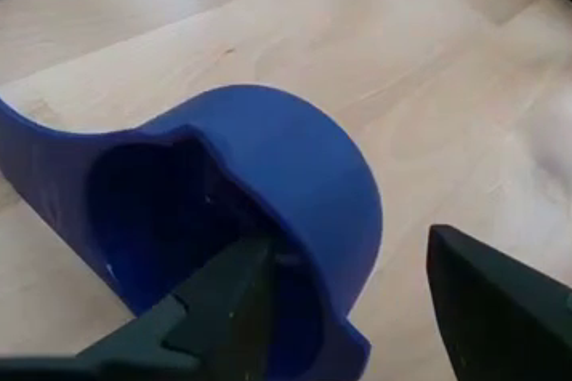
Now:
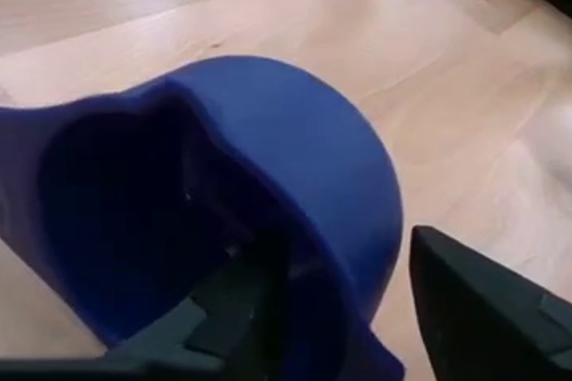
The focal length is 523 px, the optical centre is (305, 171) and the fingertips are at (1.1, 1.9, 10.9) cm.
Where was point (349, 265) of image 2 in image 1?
[326, 264]
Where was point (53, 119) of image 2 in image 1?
[95, 146]
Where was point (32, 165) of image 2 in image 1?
[80, 182]
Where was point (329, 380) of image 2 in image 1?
[314, 358]
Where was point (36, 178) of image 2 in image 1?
[83, 191]
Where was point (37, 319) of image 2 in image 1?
[85, 298]
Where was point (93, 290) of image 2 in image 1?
[130, 276]
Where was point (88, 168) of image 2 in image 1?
[125, 182]
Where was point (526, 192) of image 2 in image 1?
[515, 183]
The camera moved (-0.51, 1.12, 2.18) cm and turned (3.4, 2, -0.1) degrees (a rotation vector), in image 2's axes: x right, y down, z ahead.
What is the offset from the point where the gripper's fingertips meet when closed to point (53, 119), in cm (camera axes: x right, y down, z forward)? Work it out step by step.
In image 1: (95, 146)
Lens distortion: small
Without the rotation = (95, 146) rotated by (-3.4, -2, 0.1) degrees = (74, 177)
Shift in y = 177 − 119 = 58 px
Pixels from centre = 177 − 171 = 6 px
Depth = (focal length × move down − pixels from centre × move ahead) ÷ shift = (523 × 1.12 − 6 × 2.18) ÷ 58 = (585.76 − 13.08) ÷ 58 = 572.68 ÷ 58 = 9.9 cm
Right of the camera = (x − centre x) × depth ÷ focal length = (53 − 305) × 9.9 ÷ 523 = -4.8 cm
Down from the camera = (y − centre y) × depth ÷ focal length = (119 − 171) × 9.9 ÷ 523 = -1.0 cm
From the fingertips = (right, down, depth) − fingertips = (-4.8, -1.0, 9.9) − (1.1, 1.9, 10.9) = (-5.9, -2.9, -1.0) cm
Between the fingers? no
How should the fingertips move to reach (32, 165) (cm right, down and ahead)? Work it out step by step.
In image 1: (80, 182)
Lens distortion: small
Without the rotation = (80, 182) rotated by (-3.4, -2, 0.1) degrees = (57, 213)
Shift in y = 213 − 165 = 48 px
Pixels from centre = 213 − 171 = 42 px
Depth = (focal length × move down − pixels from centre × move ahead) ÷ shift = (523 × 1.12 − 42 × 2.18) ÷ 48 = (585.76 − 91.56) ÷ 48 = 494.2 ÷ 48 = 10.3 cm
Right of the camera = (x − centre x) × depth ÷ focal length = (32 − 305) × 10.3 ÷ 523 = -5.4 cm
Down from the camera = (y − centre y) × depth ÷ focal length = (165 − 171) × 10.3 ÷ 523 = -0.1 cm
From the fingertips = (right, down, depth) − fingertips = (-5.4, -0.1, 10.3) − (1.1, 1.9, 10.9) = (-6.5, -2.0, -0.6) cm
Between the fingers? no
